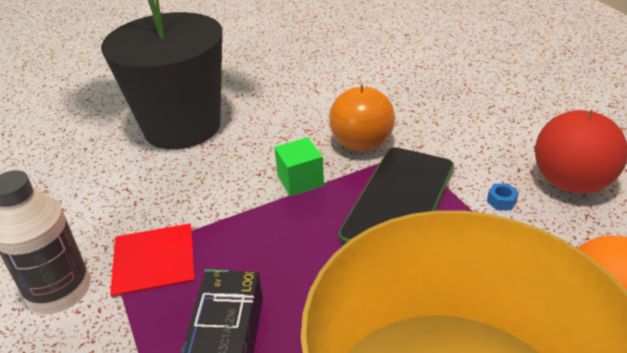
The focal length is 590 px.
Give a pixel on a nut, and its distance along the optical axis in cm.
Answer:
(507, 195), 60.3 cm

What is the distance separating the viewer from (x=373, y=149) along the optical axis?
679 mm

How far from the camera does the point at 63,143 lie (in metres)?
0.72

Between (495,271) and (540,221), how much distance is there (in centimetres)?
15.7

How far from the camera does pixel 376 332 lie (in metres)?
0.48

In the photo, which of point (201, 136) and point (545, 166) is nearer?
point (545, 166)

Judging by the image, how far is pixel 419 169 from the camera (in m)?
0.63

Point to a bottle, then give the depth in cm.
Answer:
[36, 245], 47.1 cm

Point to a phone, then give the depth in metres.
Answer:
[398,190], 0.606 metres

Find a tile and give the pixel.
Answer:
(152, 259)

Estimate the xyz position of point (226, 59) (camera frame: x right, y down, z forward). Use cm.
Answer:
(-12.9, -17.3, 86.7)

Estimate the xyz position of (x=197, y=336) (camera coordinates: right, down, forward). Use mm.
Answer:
(-87, 120, 446)

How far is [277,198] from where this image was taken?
0.62m

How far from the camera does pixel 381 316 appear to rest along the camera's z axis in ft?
1.56

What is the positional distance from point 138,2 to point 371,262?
814 millimetres

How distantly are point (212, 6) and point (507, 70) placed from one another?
1.688ft

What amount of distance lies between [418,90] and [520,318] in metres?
0.39

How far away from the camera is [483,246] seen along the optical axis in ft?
1.43

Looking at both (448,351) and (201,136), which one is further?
(201,136)

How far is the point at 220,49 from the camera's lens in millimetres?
661

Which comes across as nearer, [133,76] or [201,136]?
[133,76]
